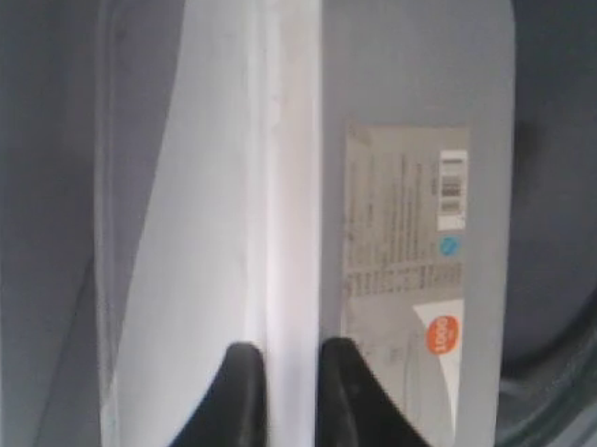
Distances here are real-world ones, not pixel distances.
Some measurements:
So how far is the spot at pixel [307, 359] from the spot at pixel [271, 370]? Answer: Approx. 0.6 centimetres
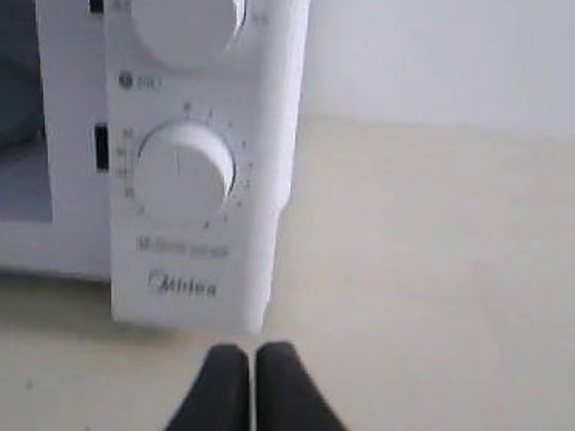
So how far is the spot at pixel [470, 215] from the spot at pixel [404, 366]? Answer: Approx. 17.6 centimetres
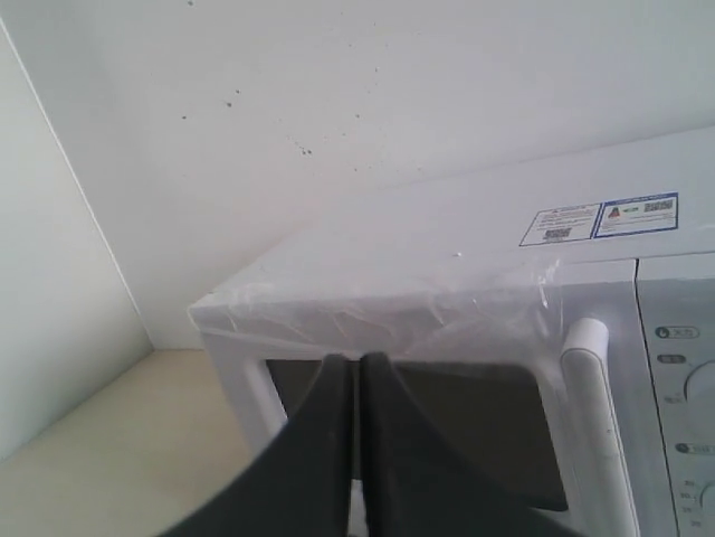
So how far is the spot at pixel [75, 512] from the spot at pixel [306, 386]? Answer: Approx. 45.0 centimetres
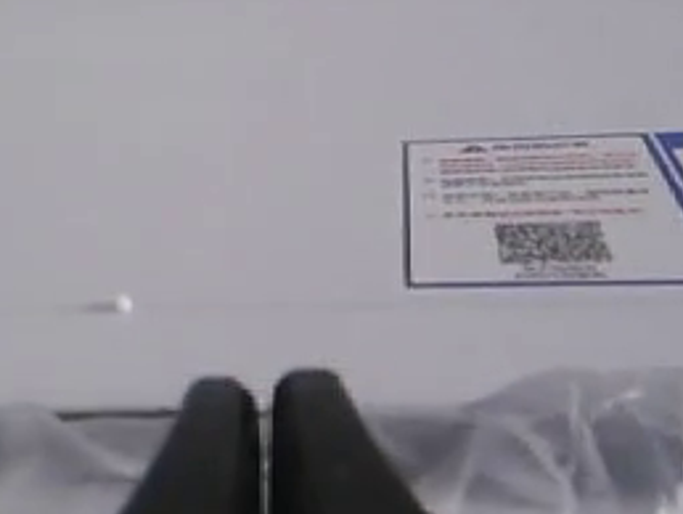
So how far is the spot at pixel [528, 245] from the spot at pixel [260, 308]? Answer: Approx. 4.3 centimetres
